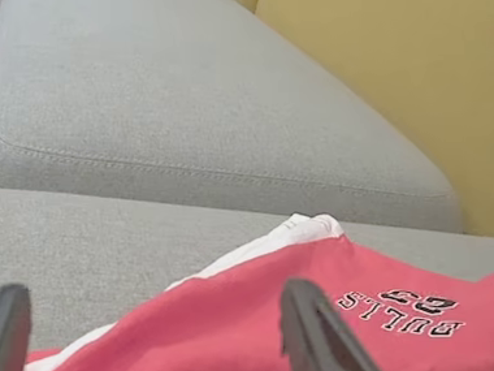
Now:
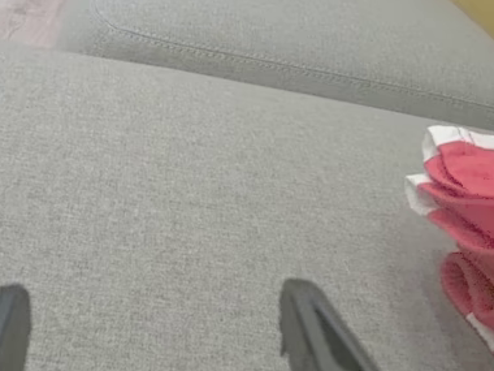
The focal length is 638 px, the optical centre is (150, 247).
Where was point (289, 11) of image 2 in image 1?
[185, 112]
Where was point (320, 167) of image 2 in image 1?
hidden
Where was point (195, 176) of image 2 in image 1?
hidden
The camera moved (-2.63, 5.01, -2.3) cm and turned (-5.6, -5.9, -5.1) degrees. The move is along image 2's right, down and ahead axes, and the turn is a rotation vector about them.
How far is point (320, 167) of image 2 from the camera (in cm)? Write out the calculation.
Same point in image 1: hidden, so can't triangulate
Depth ≈ 35.6 cm
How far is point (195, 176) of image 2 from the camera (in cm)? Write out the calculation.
Same point in image 1: hidden, so can't triangulate
Depth ≈ 32.4 cm
